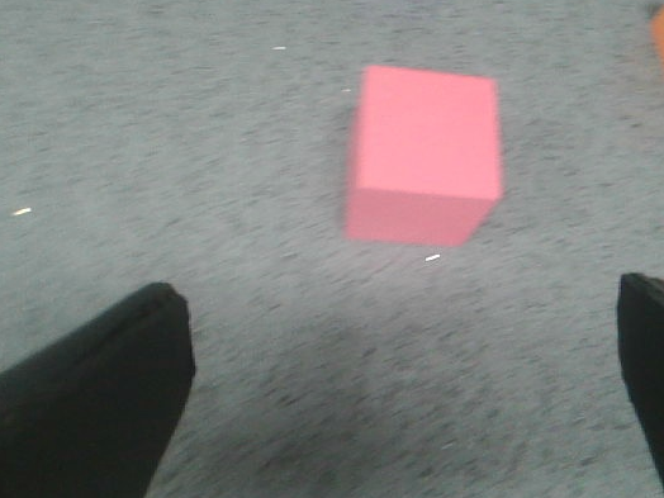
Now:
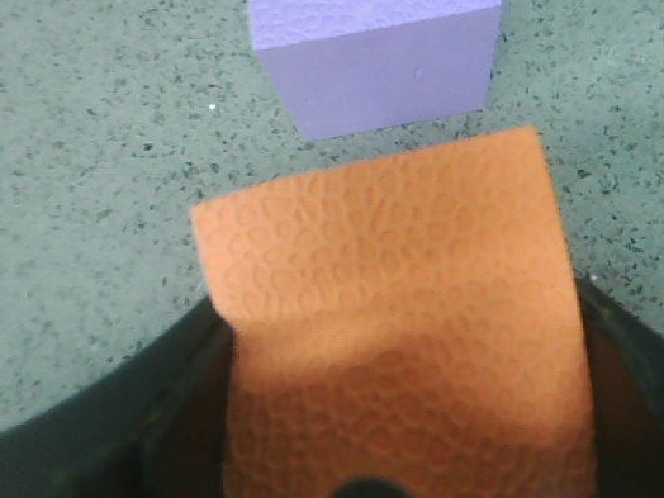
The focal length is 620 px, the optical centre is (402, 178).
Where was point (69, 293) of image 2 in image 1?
out of view
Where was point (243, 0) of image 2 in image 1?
out of view
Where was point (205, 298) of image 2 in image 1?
on the gripper
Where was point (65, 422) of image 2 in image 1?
on the gripper
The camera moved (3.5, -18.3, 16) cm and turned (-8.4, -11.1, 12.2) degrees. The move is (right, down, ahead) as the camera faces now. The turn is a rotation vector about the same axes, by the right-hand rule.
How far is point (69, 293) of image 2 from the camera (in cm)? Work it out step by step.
Match in image 1: out of view, so can't triangulate
Depth ~ 19.4 cm
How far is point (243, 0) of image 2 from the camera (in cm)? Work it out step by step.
Match in image 1: out of view, so can't triangulate
Depth ~ 22.4 cm
